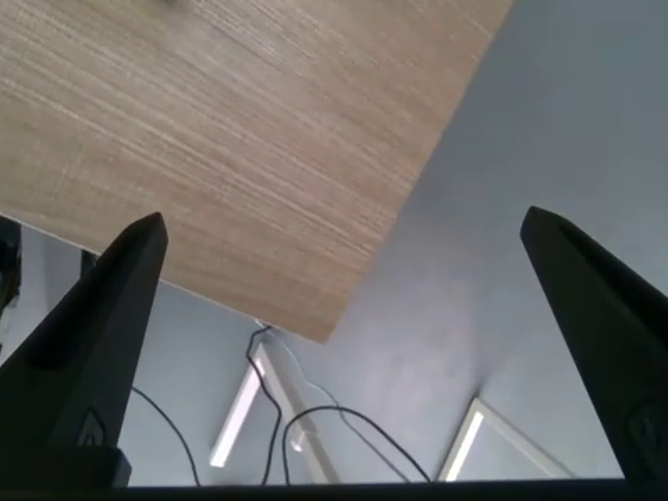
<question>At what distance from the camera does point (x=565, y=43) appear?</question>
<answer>About 110.7 centimetres</answer>
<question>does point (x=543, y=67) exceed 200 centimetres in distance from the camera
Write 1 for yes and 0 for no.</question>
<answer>0</answer>
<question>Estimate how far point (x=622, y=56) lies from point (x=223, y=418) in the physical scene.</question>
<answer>About 133.4 centimetres</answer>
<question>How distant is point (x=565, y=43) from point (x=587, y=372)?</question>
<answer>About 123.8 centimetres</answer>
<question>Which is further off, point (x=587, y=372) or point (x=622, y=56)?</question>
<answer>Point (x=622, y=56)</answer>
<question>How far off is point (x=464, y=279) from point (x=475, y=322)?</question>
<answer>About 12.7 centimetres</answer>
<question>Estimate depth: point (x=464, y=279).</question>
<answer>About 115.0 centimetres</answer>
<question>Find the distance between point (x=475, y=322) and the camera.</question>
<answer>About 119.0 centimetres</answer>
